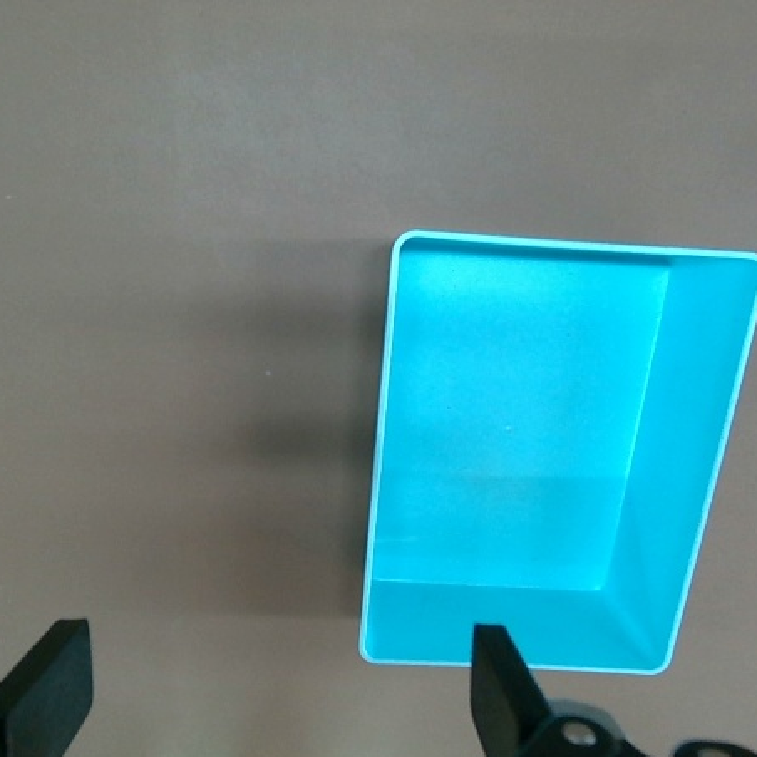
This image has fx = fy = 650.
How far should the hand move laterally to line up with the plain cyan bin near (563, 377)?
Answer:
right: 20.6 cm
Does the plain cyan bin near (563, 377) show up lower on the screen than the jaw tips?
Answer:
no
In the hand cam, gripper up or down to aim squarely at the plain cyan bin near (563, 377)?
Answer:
up
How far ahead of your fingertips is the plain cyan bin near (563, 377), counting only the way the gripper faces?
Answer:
37.3 cm
